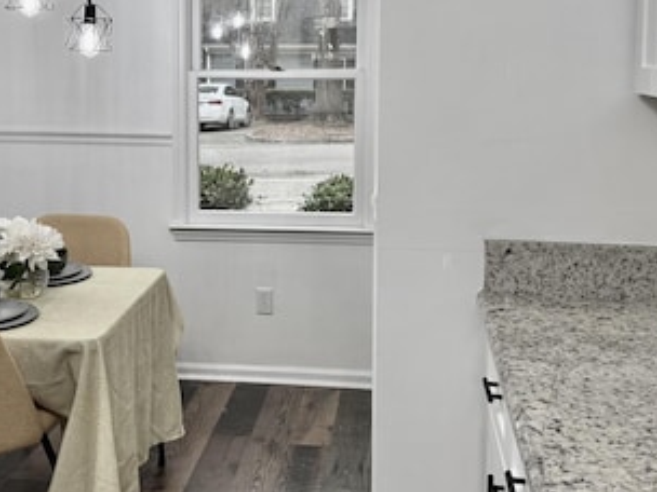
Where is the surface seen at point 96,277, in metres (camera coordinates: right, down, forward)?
(-0.78, 0.10, 3.18)

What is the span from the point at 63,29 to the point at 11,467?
1.89 m

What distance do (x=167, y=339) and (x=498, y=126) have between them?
1.61 metres

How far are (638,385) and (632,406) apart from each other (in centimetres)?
11

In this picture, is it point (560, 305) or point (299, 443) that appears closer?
point (560, 305)

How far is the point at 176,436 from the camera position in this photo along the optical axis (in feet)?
11.1

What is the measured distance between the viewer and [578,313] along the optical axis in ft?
7.01

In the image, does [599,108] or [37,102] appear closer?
[599,108]

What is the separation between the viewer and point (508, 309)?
214 centimetres

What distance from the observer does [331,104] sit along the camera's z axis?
417 cm

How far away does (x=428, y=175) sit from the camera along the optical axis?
2.20 m

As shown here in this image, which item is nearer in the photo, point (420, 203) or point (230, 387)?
point (420, 203)

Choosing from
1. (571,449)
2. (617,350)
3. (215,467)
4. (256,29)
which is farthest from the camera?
(256,29)

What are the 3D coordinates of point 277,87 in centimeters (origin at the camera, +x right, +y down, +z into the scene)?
(-23, -71, 419)

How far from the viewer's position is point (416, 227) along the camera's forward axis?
2.23m

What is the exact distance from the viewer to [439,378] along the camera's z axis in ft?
7.58

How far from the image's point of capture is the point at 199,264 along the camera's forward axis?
14.0 feet

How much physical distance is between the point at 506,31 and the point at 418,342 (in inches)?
29.4

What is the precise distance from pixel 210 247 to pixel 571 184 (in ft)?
7.62

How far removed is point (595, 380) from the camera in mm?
1733

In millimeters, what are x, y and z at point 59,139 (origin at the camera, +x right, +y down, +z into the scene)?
(-1213, -480, 4215)

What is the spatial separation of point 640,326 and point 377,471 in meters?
0.71

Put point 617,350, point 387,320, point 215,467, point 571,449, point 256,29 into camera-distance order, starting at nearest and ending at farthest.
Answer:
point 571,449 < point 617,350 < point 387,320 < point 215,467 < point 256,29
